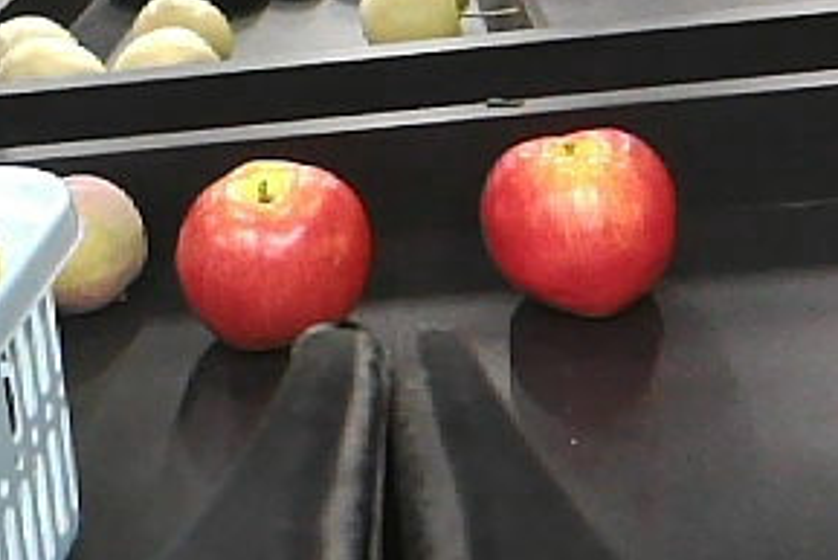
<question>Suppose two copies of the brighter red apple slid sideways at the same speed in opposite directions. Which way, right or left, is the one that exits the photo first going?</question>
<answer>right</answer>
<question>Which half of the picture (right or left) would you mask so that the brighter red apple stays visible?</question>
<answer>left</answer>
